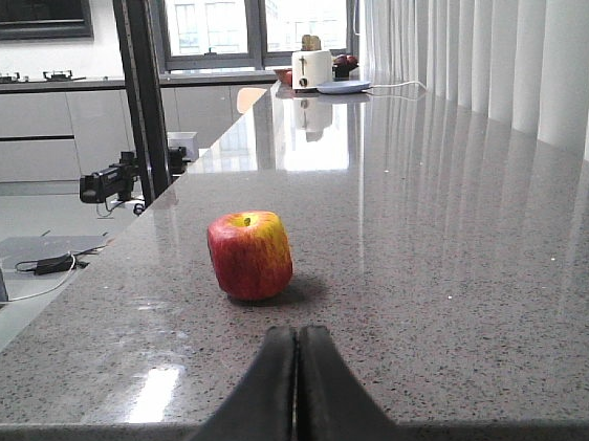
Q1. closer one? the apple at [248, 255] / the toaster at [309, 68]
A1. The apple

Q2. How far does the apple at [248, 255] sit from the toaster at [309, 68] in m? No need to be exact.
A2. Approximately 1.9 metres

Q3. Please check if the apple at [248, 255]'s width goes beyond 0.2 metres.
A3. No

